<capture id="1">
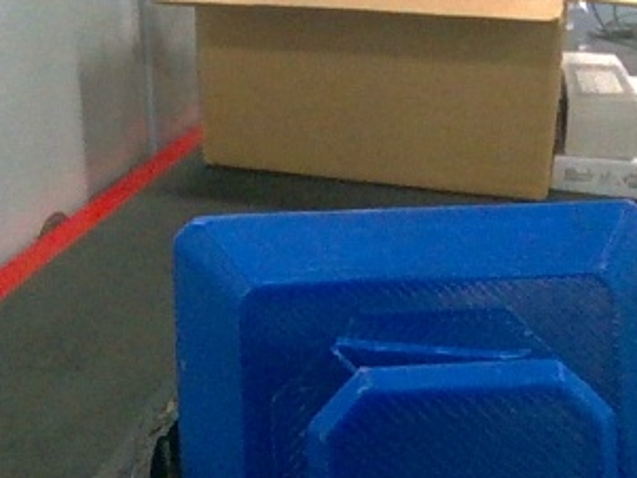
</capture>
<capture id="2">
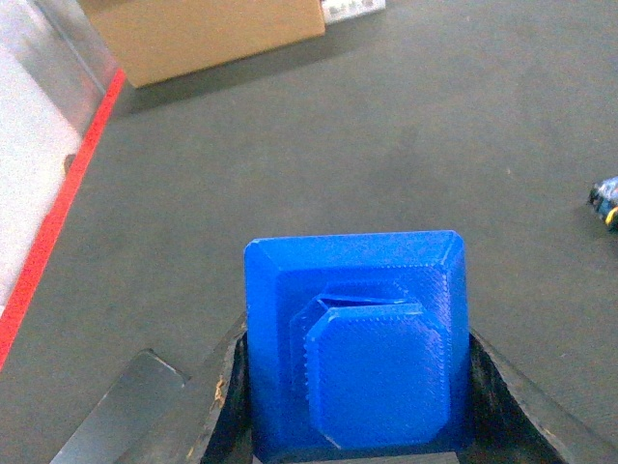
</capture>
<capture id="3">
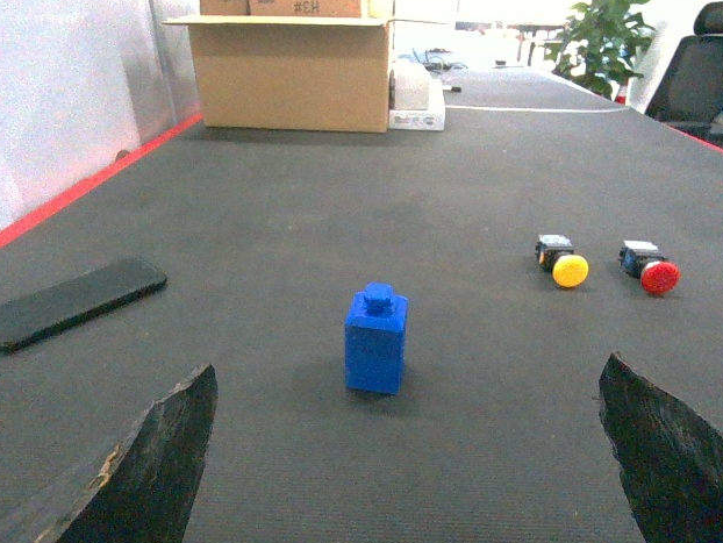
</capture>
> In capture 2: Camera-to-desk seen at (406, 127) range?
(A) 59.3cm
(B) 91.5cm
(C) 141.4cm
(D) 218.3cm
(A) 59.3cm
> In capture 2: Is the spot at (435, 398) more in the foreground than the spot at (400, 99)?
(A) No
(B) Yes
(B) Yes
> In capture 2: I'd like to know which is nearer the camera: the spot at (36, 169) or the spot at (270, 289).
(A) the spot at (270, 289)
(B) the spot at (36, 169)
(A) the spot at (270, 289)
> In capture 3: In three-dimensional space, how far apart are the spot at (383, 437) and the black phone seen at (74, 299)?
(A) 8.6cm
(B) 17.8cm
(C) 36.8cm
(C) 36.8cm
